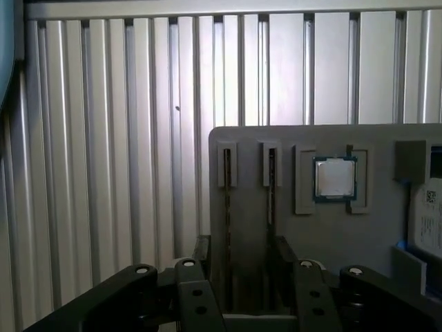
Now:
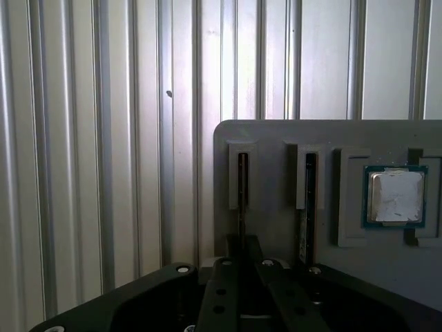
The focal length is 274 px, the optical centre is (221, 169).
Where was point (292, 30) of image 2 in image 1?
[264, 63]
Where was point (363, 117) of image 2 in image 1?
[315, 123]
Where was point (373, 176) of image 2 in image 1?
[319, 164]
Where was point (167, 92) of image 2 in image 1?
[176, 107]
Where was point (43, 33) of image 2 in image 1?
[90, 67]
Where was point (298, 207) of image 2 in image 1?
[264, 185]
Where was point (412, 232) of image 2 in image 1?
[348, 203]
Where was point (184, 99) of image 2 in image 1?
[188, 112]
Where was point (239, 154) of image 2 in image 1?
[224, 150]
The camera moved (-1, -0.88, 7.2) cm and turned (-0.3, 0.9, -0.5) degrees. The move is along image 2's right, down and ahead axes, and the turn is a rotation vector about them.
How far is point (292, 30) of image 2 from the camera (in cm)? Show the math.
Same point in image 1: (264, 63)
Lens distortion: small
Corrected for the turn = (264, 63) rotated by (0.3, -0.9, 0.5) degrees = (261, 62)
Shift in y = 62 - 30 = 32 px
Pixels from centre = 62 - 169 = -107 px
Depth = (focal length * move down - pixels from centre * move ahead) / shift = (274 * (-0.88) - (-107) * 7.2) / 32 = (-241.12 - (-770.4)) / 32 = 529.28 / 32 = 16.5 cm
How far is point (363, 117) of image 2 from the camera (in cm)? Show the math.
Same point in image 1: (315, 123)
Lens distortion: small
Corrected for the turn = (315, 123) rotated by (0.3, -0.9, 0.5) degrees = (311, 123)
Shift in x = 311 - 363 = -52 px
Pixels from centre = 311 - 221 = 90 px
Depth = (focal length * move right - pixels from centre * move ahead) / shift = (274 * (-1) - 90 * 7.2) / (-52) = (-274 - 648) / (-52) = -922 / (-52) = 17.7 cm
